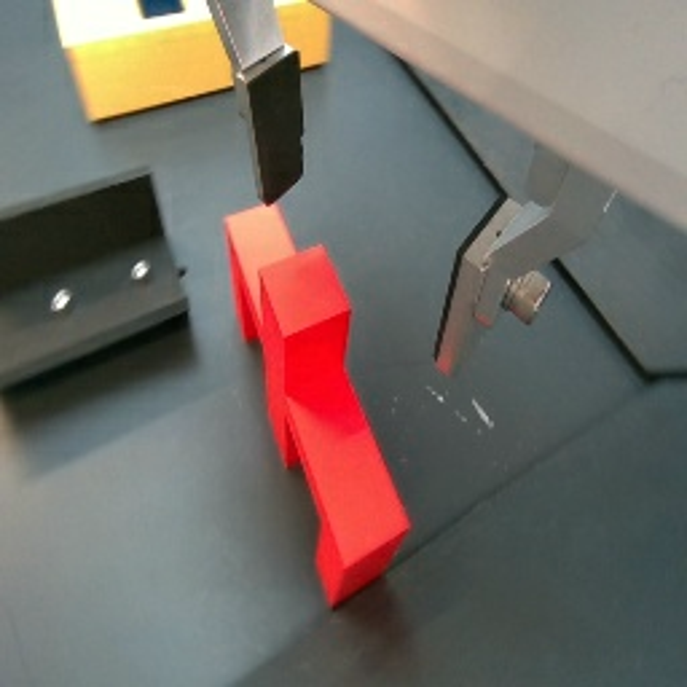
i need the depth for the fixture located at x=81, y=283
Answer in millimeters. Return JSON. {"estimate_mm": 282}
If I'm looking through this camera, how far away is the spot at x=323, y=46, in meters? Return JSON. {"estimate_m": 0.421}
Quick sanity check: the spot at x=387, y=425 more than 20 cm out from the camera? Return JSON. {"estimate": true}
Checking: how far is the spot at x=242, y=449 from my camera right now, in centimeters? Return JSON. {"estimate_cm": 24.8}
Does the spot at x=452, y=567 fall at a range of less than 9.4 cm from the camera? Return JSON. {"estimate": false}
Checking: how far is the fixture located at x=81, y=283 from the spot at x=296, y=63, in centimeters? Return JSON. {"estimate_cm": 21.2}
